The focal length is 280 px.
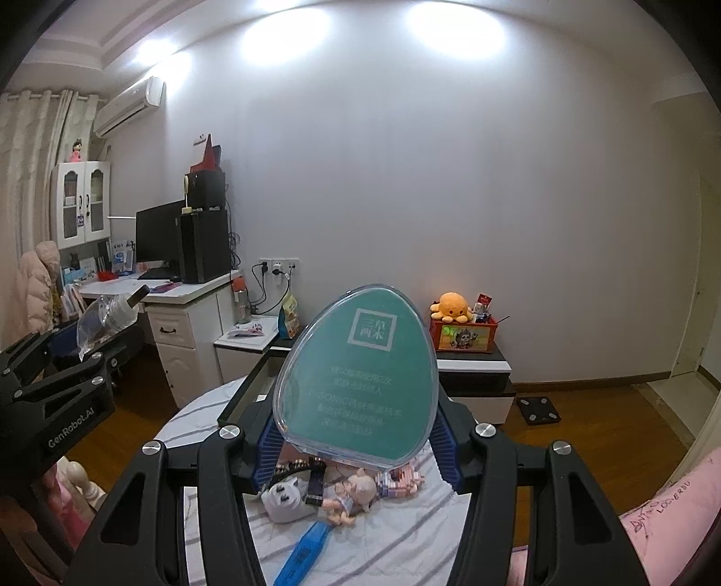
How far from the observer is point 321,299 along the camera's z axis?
1.539 meters

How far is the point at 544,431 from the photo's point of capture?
1169 mm

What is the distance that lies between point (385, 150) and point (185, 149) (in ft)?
4.253

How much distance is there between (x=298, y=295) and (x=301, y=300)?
0.030 meters

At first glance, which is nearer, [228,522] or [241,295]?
[228,522]

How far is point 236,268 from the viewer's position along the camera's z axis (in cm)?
154.6

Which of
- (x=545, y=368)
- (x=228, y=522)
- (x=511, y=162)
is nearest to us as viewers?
(x=228, y=522)

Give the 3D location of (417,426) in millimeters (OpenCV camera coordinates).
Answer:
(20, 37, 81)

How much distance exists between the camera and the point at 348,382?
0.087 meters

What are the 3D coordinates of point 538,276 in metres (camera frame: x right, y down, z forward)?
(1.036, -0.184, 1.317)

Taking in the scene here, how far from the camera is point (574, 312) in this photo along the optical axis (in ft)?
4.379

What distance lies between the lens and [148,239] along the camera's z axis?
1394 mm

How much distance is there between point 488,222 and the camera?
1.276 metres

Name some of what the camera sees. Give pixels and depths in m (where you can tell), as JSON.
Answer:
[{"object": "white striped cloth", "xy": [405, 541], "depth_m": 0.228}, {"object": "blue marker", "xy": [302, 550]}, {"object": "white plug", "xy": [284, 496], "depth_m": 0.249}, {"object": "black scale", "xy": [538, 408], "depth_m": 1.343}, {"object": "teal egg-shaped plastic case", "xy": [358, 383], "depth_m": 0.087}]

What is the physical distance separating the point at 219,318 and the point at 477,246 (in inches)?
55.17

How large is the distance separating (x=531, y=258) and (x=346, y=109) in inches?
50.31

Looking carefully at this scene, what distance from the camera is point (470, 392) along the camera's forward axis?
46.17 inches

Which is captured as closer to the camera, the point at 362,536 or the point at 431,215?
the point at 362,536
